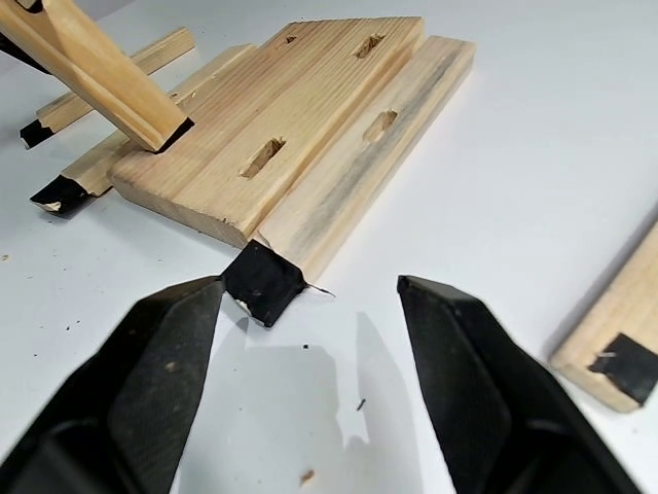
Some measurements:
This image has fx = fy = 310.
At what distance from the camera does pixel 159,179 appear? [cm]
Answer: 19.5
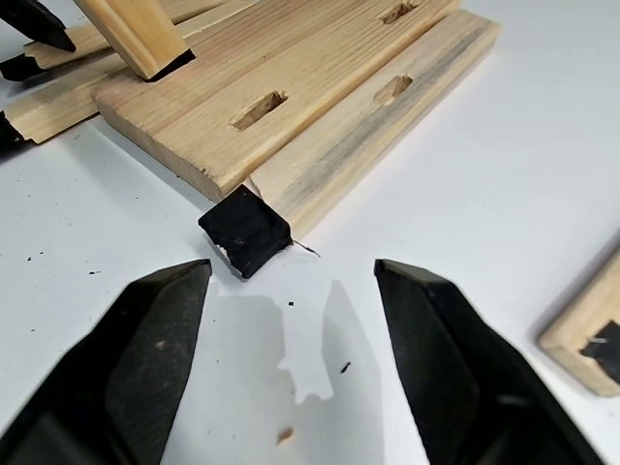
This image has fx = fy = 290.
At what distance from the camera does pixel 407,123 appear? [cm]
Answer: 16.1
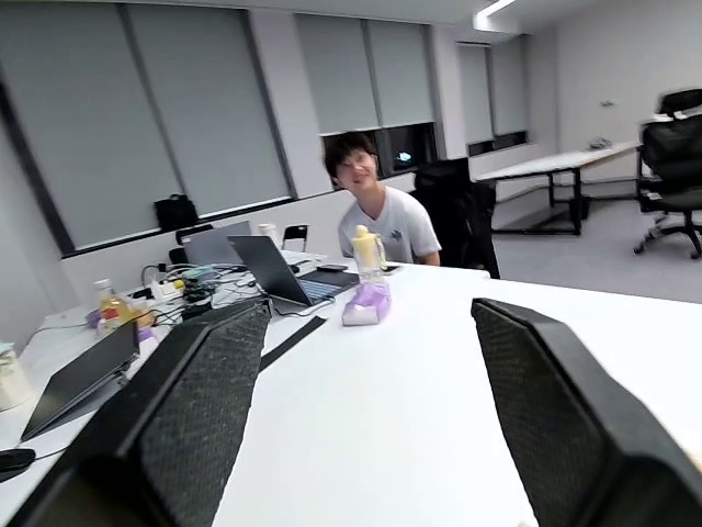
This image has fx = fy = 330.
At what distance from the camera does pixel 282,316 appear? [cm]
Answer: 90.9
